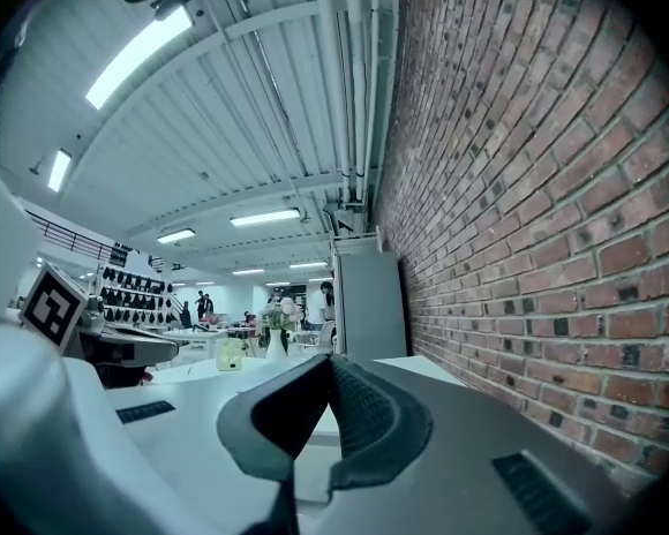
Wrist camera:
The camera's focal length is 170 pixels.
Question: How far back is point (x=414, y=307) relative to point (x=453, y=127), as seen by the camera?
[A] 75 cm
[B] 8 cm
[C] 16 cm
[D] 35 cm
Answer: [A] 75 cm

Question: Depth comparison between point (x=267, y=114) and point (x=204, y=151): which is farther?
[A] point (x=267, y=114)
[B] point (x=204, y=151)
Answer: [B] point (x=204, y=151)

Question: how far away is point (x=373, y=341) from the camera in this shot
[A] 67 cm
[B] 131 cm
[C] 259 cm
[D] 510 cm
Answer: [B] 131 cm

